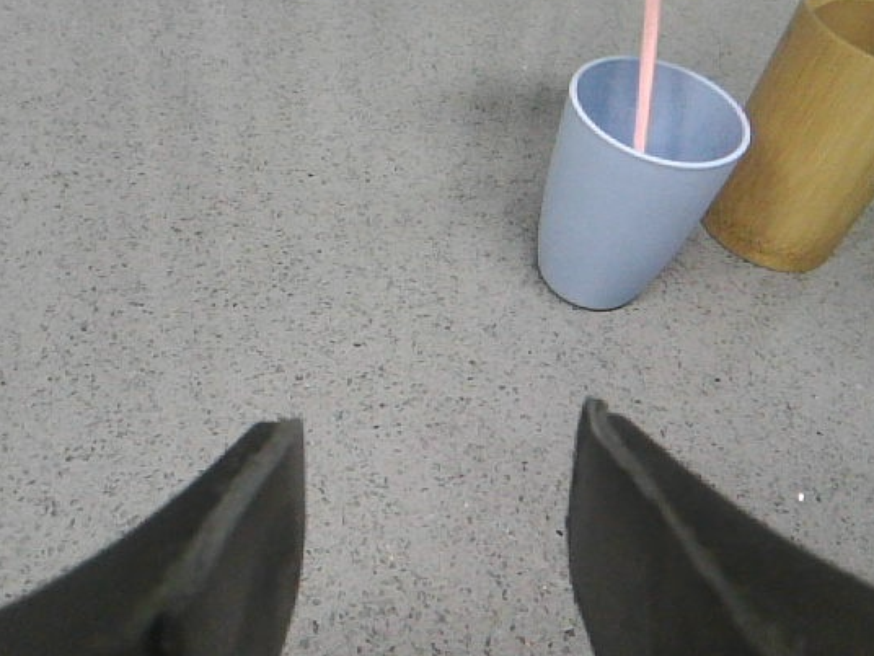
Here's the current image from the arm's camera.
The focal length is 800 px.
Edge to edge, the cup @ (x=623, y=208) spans 7.0 centimeters.
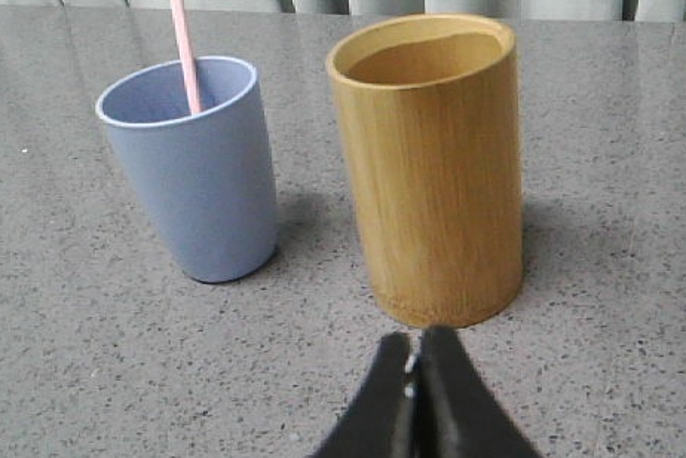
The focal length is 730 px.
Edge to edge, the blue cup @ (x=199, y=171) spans 6.9 centimeters.
